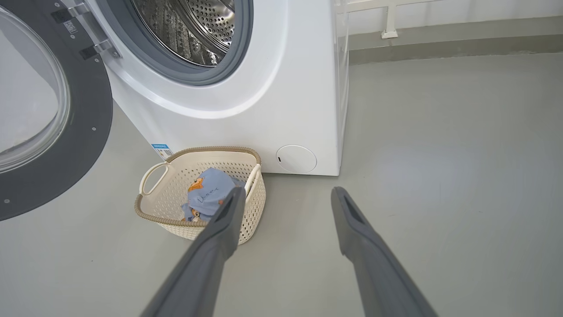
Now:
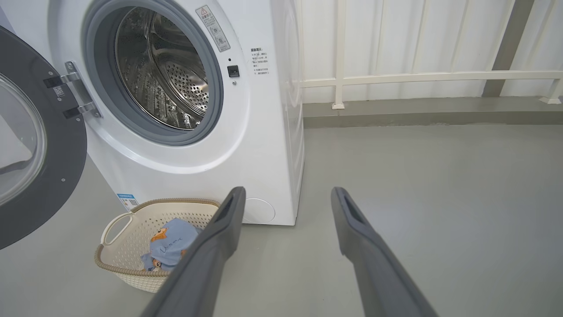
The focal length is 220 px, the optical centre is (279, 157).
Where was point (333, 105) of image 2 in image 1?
[383, 34]
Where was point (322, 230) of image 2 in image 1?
[370, 181]
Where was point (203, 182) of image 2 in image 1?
[236, 128]
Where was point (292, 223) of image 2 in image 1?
[336, 172]
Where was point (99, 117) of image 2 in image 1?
[118, 57]
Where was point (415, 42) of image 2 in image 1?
out of view
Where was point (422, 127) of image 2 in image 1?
[497, 57]
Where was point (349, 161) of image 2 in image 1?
[402, 102]
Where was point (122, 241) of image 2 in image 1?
[161, 190]
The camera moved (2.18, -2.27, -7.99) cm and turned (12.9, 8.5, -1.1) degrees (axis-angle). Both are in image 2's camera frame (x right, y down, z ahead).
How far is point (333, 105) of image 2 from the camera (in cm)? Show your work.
Match in image 1: (383, 34)
Lens distortion: small
Corrected for the turn = (383, 34) rotated by (-12.9, -8.5, 1.1) degrees = (340, 99)
Disparity in x = 340 − 333 = 7 px, too small to triangulate
Depth ≈ 125.2 cm
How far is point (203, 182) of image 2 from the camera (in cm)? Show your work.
Match in image 1: (236, 128)
Lens distortion: small
Corrected for the turn = (236, 128) rotated by (-12.9, -8.5, 1.1) degrees = (201, 177)
Disparity in y = 177 − 182 = -5 px, too small to triangulate
Depth ≈ 60.2 cm
